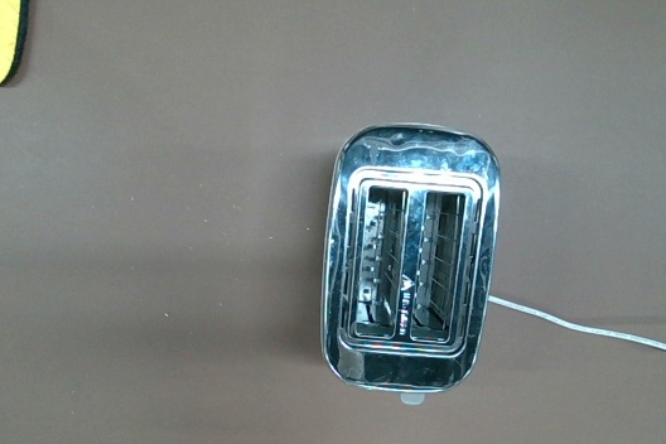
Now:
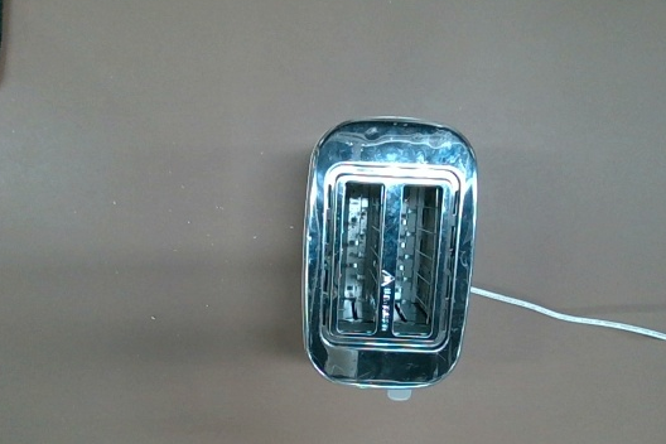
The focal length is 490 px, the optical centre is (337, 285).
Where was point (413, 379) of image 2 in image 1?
[428, 383]
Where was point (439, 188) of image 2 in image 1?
[461, 195]
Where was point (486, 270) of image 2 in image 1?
[501, 278]
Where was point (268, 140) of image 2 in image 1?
[287, 142]
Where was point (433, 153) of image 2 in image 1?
[457, 160]
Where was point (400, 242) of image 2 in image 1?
[419, 248]
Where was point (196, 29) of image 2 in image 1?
[220, 29]
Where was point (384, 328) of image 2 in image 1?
[401, 332]
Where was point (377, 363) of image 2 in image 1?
[394, 367]
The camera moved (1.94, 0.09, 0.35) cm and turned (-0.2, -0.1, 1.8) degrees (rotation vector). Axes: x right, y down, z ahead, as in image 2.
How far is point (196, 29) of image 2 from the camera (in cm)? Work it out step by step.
Match in image 1: (220, 29)
Lens distortion: small
Corrected for the turn = (220, 29) rotated by (0.2, 0.1, -1.8) degrees = (213, 31)
Disparity in x = 213 - 196 = 17 px
Pixels from centre = 213 - 337 = -124 px
Depth = (focal length · move right - pixels from centre · move ahead) / disparity = (490 · 1.94 - (-124) · 0.35) / 17 = (950.6 - (-43.4)) / 17 = 994 / 17 = 58.5 cm
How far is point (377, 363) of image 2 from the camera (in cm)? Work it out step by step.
Match in image 1: (394, 367)
Lens distortion: small
Corrected for the turn = (394, 367) rotated by (0.2, 0.1, -1.8) degrees = (397, 363)
Disparity in x = 397 - 377 = 20 px
Pixels from centre = 397 - 337 = 60 px
Depth = (focal length · move right - pixels from centre · move ahead) / disparity = (490 · 1.94 - 60 · 0.35) / 20 = (950.6 - 21) / 20 = 929.6 / 20 = 46.5 cm
